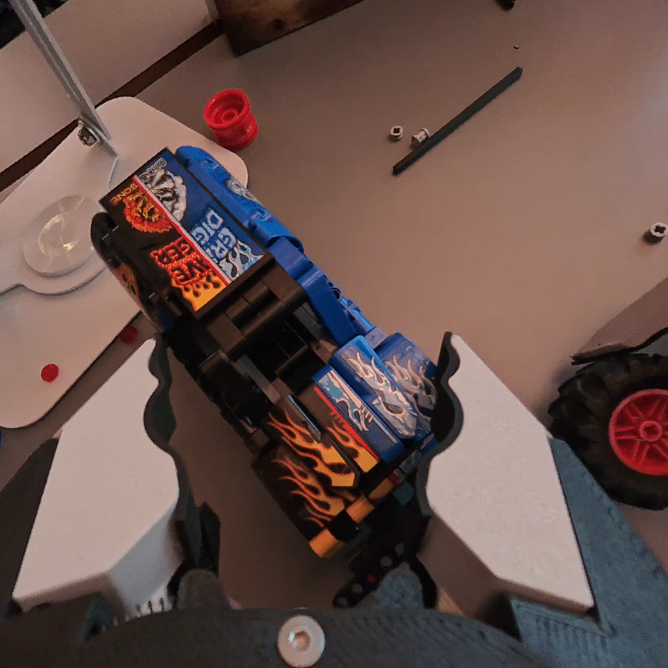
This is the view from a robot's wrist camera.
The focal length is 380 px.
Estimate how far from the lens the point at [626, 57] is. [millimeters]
248 mm

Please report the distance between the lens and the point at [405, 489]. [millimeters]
137 mm

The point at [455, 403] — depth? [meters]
0.097 m

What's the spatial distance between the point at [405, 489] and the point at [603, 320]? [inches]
5.0 in

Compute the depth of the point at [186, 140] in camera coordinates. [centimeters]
27.8 cm

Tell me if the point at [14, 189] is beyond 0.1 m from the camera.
yep

